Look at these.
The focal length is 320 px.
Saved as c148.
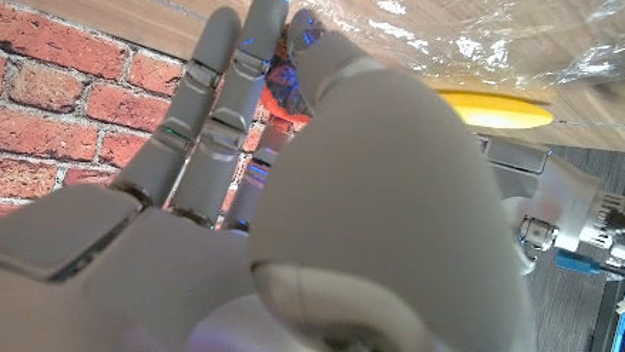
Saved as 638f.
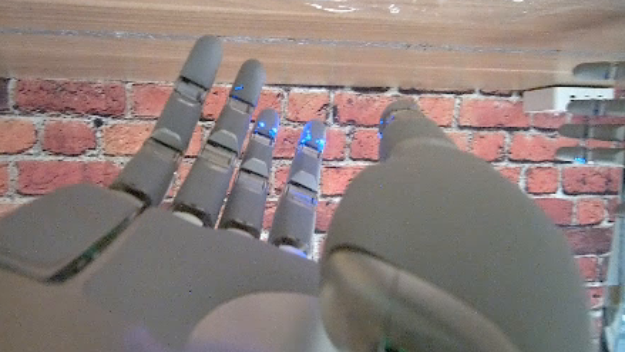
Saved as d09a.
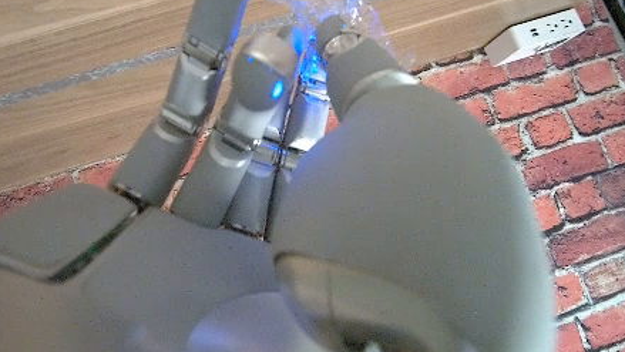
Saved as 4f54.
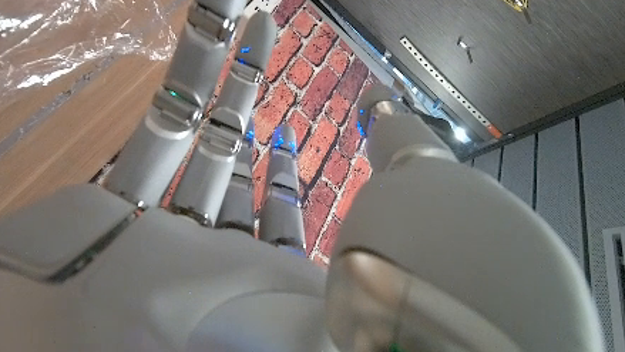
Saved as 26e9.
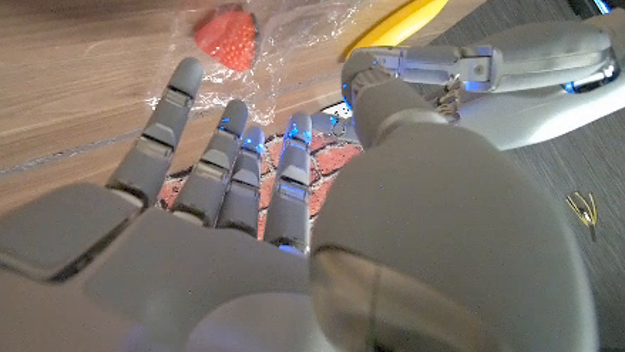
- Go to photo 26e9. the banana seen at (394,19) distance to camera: 43cm
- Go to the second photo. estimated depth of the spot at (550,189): 84cm
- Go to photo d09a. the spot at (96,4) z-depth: 22cm
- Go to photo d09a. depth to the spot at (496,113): 70cm
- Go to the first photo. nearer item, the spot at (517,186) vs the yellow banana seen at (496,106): The spot at (517,186)
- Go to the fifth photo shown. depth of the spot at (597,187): 173cm
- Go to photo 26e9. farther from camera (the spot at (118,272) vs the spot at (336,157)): The spot at (336,157)
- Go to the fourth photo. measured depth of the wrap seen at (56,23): 20cm
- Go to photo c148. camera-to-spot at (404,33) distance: 28cm
